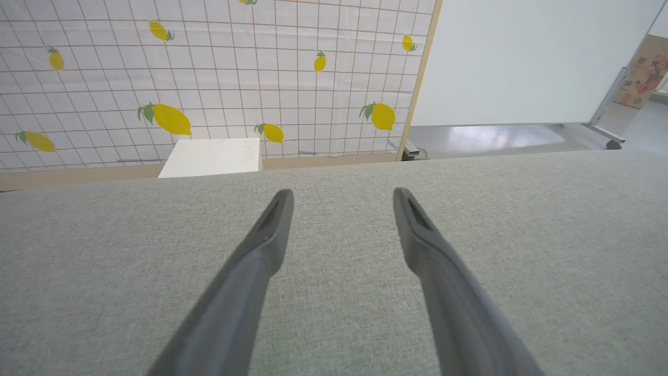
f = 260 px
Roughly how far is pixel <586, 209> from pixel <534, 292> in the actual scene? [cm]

The real-world distance between pixel <586, 209> and pixel <534, 292> is approximately 14.7 cm.

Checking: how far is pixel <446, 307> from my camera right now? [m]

Measured from the camera, pixel <446, 307> is 0.065 m away.

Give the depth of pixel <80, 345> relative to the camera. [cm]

Measured from the camera, pixel <80, 345> is 12.2 cm away.

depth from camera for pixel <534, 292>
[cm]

Pixel <534, 292> appears at a camera distance of 16.0 cm.

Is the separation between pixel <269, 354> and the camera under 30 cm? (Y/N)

Y.

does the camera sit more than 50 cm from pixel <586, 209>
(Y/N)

N.

